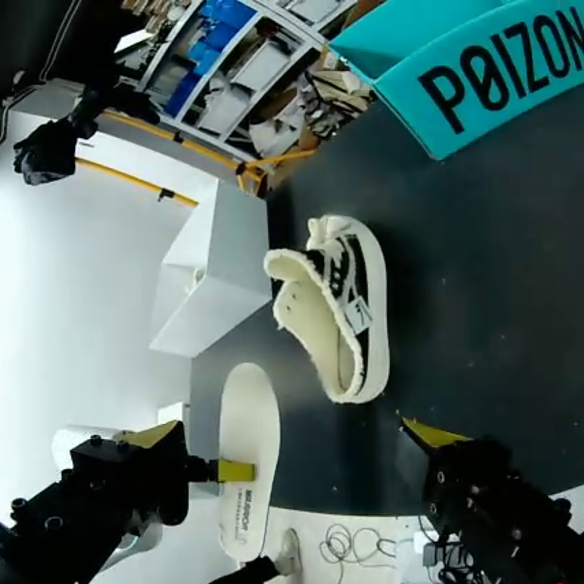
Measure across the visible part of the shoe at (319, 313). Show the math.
Actual span ≈ 13.3 cm
Endpoints: (278, 321), (385, 301)
Span in pixels = √((385 - 278)² + (321 - 301)²) = 109 px
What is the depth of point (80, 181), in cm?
142.7
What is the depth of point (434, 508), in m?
0.069
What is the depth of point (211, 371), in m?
0.686
